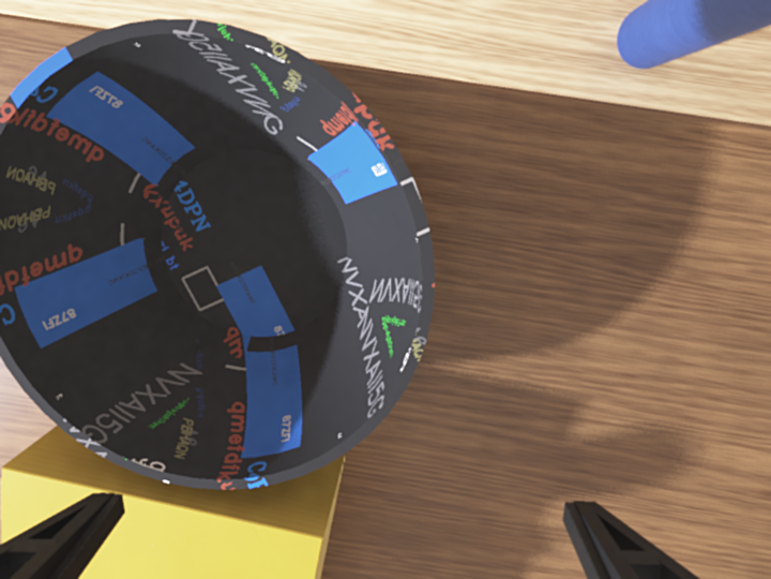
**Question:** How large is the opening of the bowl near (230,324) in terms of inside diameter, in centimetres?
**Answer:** 15.0

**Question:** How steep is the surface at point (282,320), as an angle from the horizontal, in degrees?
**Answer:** 0

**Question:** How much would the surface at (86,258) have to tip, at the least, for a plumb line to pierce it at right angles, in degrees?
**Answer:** 57

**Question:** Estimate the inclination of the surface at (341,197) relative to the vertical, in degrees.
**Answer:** 41

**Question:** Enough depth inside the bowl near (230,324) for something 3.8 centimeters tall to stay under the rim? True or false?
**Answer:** true

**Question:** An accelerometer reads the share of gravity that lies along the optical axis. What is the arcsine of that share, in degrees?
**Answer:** 75

